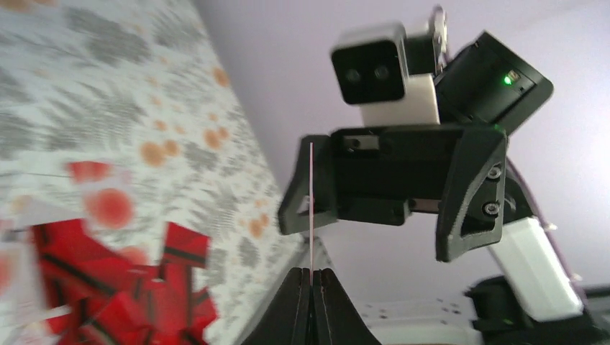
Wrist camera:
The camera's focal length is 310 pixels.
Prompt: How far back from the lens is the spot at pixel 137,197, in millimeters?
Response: 422 mm.

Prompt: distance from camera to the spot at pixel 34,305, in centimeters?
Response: 29.4 cm.

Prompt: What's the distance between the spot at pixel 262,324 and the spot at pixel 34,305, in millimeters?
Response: 357 mm.

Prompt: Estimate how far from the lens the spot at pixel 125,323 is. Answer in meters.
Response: 0.352 m.

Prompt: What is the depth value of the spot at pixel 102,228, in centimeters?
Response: 37.0 cm.

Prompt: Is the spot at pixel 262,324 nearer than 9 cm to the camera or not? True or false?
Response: True.

